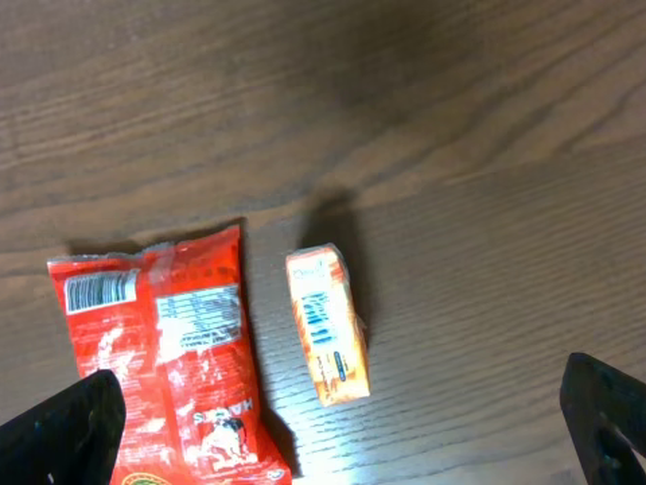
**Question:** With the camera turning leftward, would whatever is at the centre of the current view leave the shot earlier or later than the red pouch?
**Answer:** earlier

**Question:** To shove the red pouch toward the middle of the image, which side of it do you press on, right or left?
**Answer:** left

